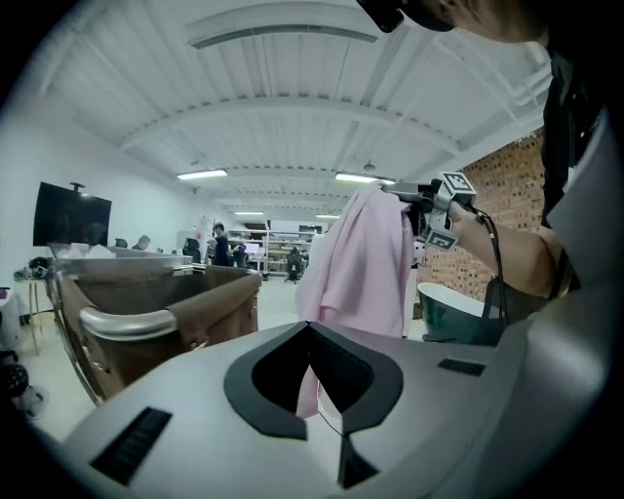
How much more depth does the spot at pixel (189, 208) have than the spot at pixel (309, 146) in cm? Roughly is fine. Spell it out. one hundred twenty-two centimetres
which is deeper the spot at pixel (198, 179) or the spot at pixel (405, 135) the spot at pixel (198, 179)
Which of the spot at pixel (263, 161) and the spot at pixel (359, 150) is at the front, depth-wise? the spot at pixel (359, 150)
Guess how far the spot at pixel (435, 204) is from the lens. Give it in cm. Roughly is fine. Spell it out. twenty-one centimetres
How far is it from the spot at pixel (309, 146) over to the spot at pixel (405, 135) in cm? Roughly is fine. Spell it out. one hundred fifty-nine centimetres
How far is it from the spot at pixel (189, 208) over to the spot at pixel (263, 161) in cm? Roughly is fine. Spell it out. two hundred seventy-five centimetres
